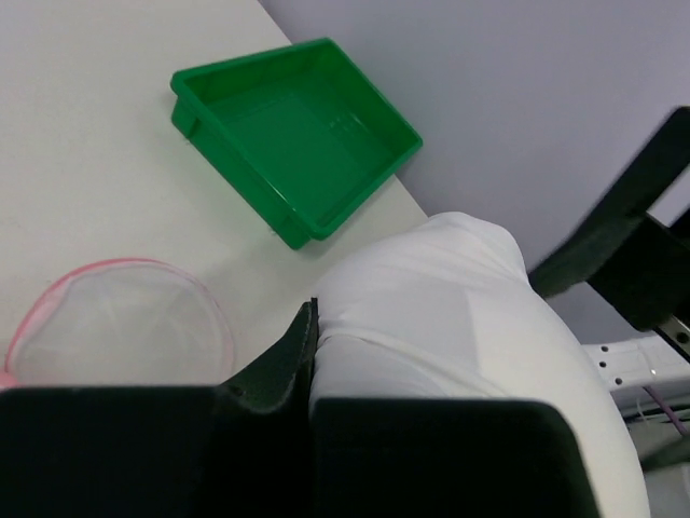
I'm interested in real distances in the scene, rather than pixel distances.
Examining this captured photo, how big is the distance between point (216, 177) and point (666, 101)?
1.936 ft

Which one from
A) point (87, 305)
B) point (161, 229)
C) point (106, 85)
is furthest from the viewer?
point (106, 85)

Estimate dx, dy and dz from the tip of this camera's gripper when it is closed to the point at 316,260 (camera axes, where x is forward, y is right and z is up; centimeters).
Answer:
(38.6, -2.8, 1.9)

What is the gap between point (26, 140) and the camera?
0.39 m

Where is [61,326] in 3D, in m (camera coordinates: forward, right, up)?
(0.333, -0.224, -0.051)

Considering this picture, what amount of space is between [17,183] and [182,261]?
15.3 centimetres

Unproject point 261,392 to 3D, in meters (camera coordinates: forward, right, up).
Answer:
(0.074, -0.014, -0.023)

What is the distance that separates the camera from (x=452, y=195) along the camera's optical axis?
0.76 metres

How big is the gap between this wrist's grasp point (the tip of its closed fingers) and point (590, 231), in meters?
0.14

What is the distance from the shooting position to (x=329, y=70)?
0.74 meters

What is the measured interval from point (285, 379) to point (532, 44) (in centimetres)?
68.4

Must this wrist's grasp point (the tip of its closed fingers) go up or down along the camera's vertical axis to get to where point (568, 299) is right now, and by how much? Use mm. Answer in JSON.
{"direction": "down", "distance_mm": 47}

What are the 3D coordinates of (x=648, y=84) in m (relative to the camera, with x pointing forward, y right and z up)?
(0.552, 0.404, 0.234)

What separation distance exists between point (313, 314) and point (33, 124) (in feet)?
1.38

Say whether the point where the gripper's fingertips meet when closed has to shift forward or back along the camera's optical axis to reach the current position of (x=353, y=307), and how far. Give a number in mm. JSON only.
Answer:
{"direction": "back", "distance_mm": 27}

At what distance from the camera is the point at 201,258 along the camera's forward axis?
0.44m

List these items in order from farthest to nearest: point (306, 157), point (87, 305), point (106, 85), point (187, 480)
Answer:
point (306, 157) → point (106, 85) → point (87, 305) → point (187, 480)

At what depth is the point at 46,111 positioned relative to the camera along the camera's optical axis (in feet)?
1.36

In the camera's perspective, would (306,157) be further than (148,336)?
Yes

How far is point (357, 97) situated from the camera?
740 millimetres

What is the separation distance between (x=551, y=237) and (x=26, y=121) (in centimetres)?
72.0

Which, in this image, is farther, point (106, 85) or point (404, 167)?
point (404, 167)

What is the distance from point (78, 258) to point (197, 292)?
0.11 meters

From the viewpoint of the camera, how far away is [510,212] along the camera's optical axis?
0.72 metres

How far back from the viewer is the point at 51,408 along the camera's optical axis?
0.03 meters

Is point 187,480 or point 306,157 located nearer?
point 187,480

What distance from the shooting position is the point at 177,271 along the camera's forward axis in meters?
0.41
